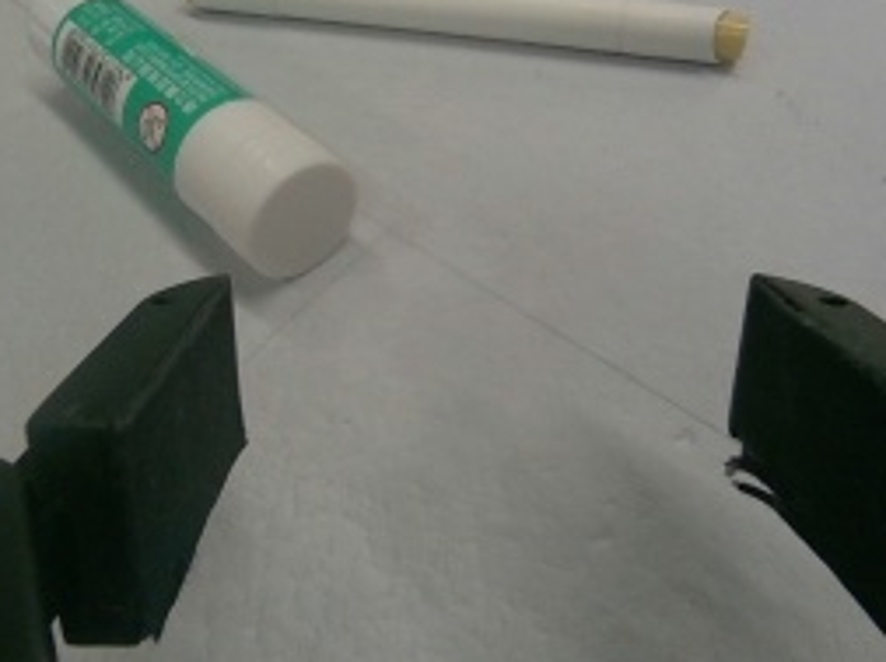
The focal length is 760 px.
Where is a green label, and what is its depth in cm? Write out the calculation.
Pixel: (124, 64)
Opposite edges: (107, 109), (171, 40)
Apparent span = √((171 − 107)² + (109 − 40)²) = 94 px
Real span ≈ 2.0 cm
Depth = focal length × real span ÷ apparent span = 760 × 2.0 ÷ 94 = 16.2 cm
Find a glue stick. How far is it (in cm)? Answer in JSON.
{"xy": [257, 176], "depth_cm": 13.6}
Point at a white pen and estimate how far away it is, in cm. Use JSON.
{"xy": [562, 19], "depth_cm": 18.4}
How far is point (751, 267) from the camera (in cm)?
14.6
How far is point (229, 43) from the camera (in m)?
0.202
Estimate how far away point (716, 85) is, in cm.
17.9
